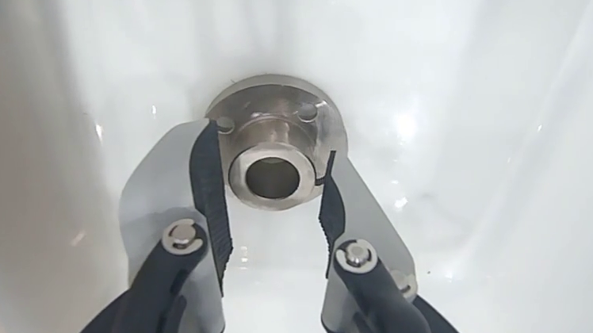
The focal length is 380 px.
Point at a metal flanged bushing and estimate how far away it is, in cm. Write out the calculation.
Pixel: (269, 173)
Opposite edges: (262, 76), (299, 203)
Apparent size = sqrt((299 - 262)^2 + (203 - 76)^2) = 132 px
Real size: about 4.6 cm
Distance from the camera = focal length * real size / apparent size = 380 * 4.6 / 132 = 13.2 cm
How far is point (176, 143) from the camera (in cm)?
11.5
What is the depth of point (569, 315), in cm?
22.4
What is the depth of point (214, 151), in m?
0.119
